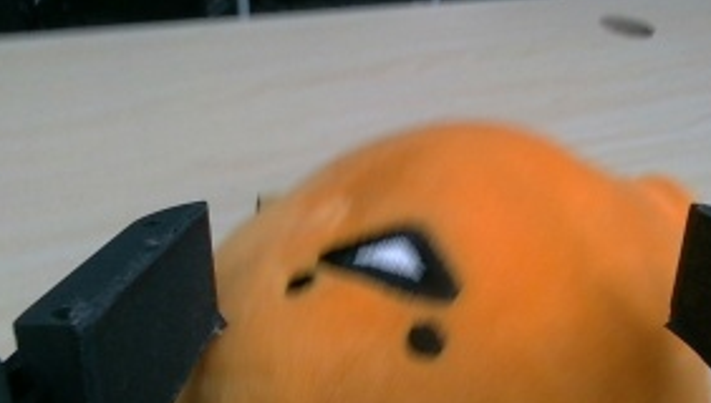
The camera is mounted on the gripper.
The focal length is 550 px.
In this picture, how far from the camera is the spot at pixel x=311, y=79?

367 millimeters.

Which object has the greater depth, the spot at pixel x=220, y=197 or the spot at pixel x=144, y=245?

The spot at pixel x=220, y=197.

does the camera sit more than 300 millimeters from the spot at pixel x=180, y=79

Yes.

What depth does the camera see the spot at pixel x=505, y=39 at?

436 millimeters.

